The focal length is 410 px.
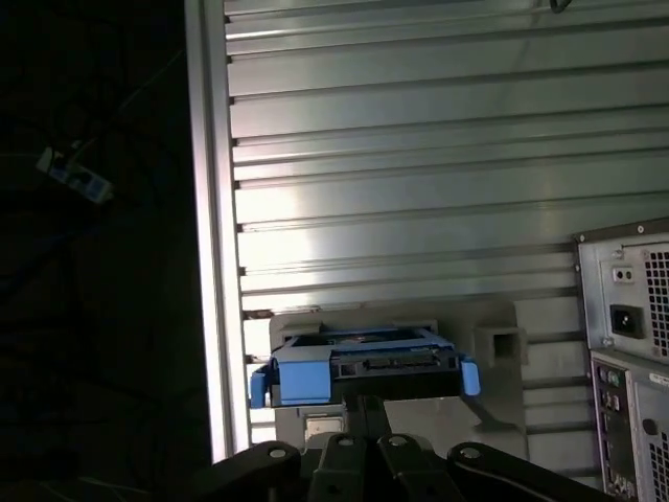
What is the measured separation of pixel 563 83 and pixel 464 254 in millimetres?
183

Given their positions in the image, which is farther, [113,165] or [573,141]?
[113,165]

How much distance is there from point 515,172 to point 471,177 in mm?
40

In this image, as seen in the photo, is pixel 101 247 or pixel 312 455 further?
pixel 101 247

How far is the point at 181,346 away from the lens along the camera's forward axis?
1.207 metres

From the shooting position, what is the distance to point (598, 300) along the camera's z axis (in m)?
0.353

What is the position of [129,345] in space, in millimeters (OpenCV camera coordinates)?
(-604, 262, 1209)

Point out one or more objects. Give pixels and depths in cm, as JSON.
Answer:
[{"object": "ribbed metal table", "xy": [418, 157], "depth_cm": 37.7}, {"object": "ribbed metal counter", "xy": [397, 157], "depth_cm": 37.8}, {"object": "pale grey holder", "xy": [502, 343], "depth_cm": 34.7}]

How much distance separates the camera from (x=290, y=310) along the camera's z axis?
375 mm

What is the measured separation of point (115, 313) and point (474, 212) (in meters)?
1.158

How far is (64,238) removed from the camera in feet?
3.981

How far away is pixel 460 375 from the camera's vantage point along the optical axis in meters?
0.213

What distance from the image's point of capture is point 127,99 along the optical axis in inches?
48.74

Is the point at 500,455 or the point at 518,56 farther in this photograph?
the point at 518,56

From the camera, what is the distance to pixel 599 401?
345 millimetres

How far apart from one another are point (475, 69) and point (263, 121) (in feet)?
0.658

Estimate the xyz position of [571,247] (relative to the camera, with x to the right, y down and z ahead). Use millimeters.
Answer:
(213, -8, 369)

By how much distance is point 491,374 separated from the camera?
36.3cm
